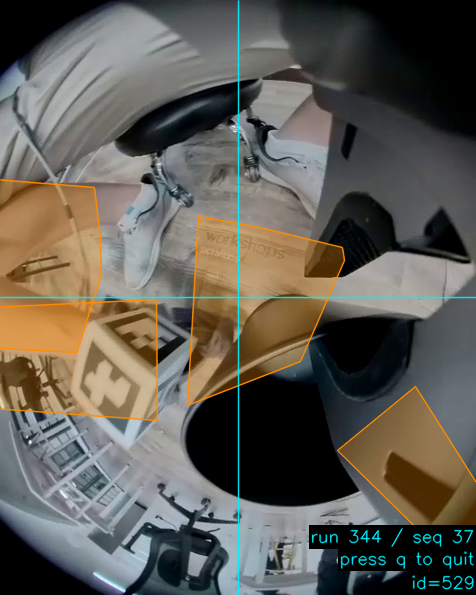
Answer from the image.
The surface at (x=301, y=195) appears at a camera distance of 26.1 centimeters.
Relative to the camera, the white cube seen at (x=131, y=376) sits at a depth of 6.4 centimeters.
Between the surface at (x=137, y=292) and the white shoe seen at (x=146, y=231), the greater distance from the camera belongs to the surface at (x=137, y=292).
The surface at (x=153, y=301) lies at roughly 36.7 centimeters from the camera.
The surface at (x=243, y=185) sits 30.7 centimeters from the camera.
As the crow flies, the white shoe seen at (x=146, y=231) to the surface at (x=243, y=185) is 26.9 centimeters.
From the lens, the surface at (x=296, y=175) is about 20.7 centimeters away.
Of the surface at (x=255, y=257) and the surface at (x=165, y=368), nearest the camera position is the surface at (x=165, y=368).
